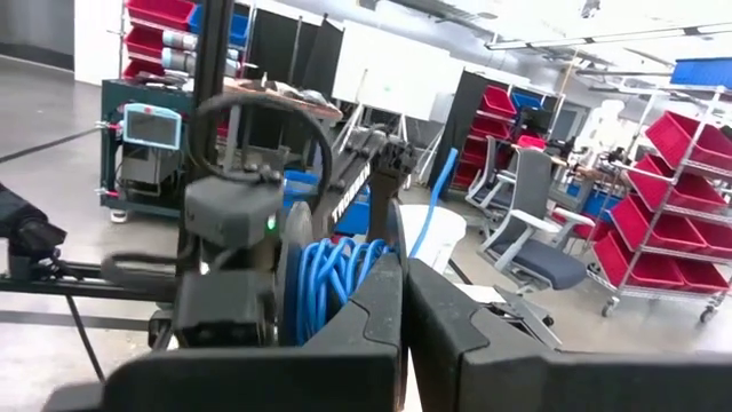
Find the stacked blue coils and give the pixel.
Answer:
(332, 286)

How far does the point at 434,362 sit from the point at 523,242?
2132mm

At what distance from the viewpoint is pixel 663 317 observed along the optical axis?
308.0 centimetres

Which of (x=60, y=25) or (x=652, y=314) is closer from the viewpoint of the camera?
(x=652, y=314)

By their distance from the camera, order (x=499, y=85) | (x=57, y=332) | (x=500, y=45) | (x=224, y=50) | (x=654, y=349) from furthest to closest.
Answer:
(x=500, y=45) > (x=499, y=85) > (x=654, y=349) > (x=57, y=332) > (x=224, y=50)

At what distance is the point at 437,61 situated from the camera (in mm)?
4833

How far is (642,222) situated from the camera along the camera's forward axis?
2743 mm

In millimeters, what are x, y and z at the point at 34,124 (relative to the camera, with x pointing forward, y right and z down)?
(3513, -3192, -803)

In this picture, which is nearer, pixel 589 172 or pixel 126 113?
pixel 126 113

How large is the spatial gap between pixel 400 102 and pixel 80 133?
11.776ft

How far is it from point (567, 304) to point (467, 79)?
2873 millimetres

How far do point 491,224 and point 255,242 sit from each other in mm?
3800

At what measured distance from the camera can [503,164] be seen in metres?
4.064

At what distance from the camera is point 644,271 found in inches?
112.17

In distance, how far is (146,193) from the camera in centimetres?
242.3

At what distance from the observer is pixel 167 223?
2445 mm

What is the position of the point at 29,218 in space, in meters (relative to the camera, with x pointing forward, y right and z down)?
(0.568, -0.525, 0.016)

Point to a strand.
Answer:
(431, 203)

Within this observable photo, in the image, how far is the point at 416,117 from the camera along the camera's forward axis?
16.640 ft
